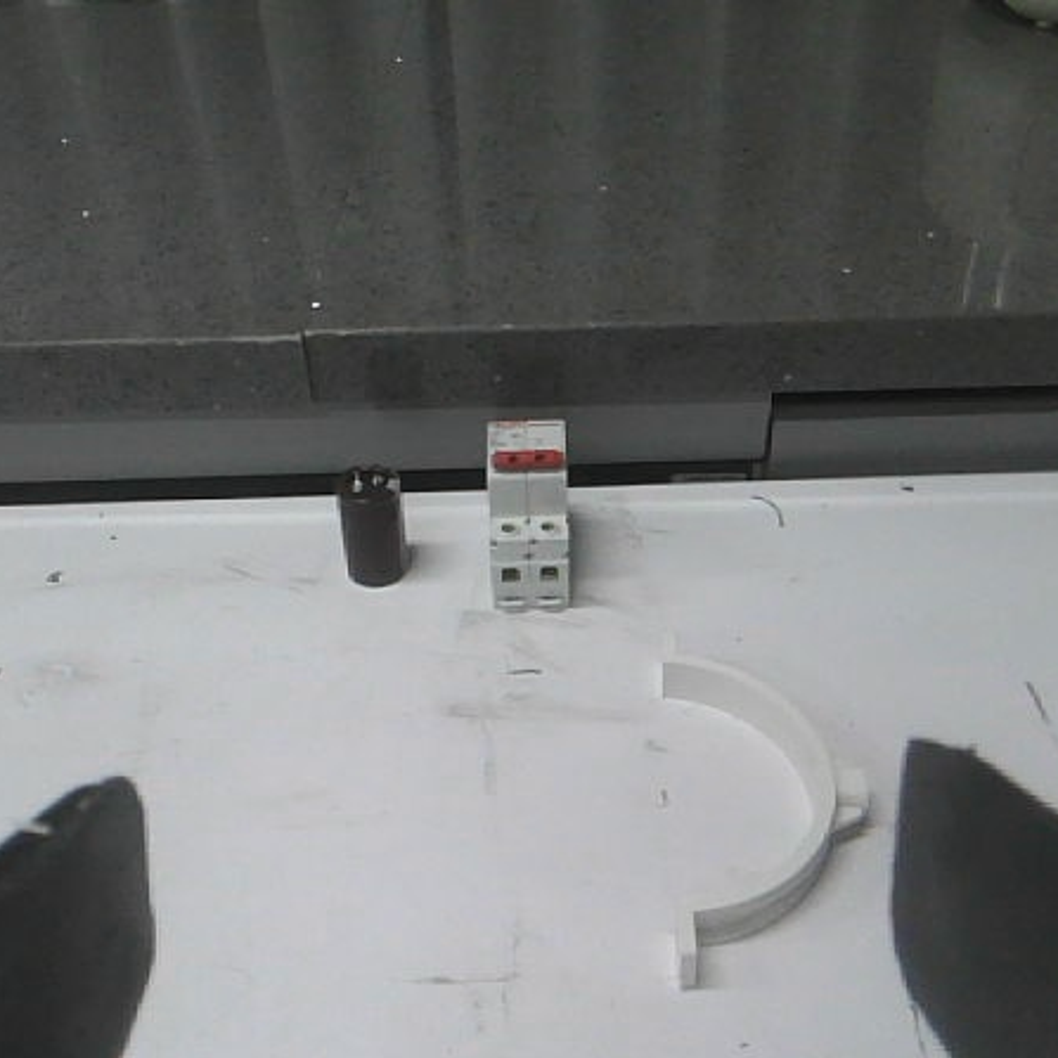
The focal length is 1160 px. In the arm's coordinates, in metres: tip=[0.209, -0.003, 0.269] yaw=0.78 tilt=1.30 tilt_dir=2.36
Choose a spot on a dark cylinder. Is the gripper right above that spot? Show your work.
Dark cylinder: at (370, 514)
Going straight down, the gripper lands: below the image
Offset right in the image: about -0.079 m
Offset up in the image: about 0.351 m
Image right, in the arm's axes = (cos(yaw), sin(yaw)) = (cos(0.78), sin(0.78)) = (0.711, 0.703)
Image up, in the arm's axes = (-sin(yaw), cos(yaw)) = (-0.703, 0.711)
Move = offset right * image right + offset up * image up = -0.079 * (0.711, 0.703) + 0.351 * (-0.703, 0.711) = (-0.303, 0.194) m
Target = tip + move = (0.209, -0.003) + (-0.303, 0.194) = (-0.094, 0.191) m
Length of the move = sqrt((-0.303)^2 + 0.194^2) = 0.360 m
Lined up (within 0.02 m)? 0.360 >= 0.02, so no
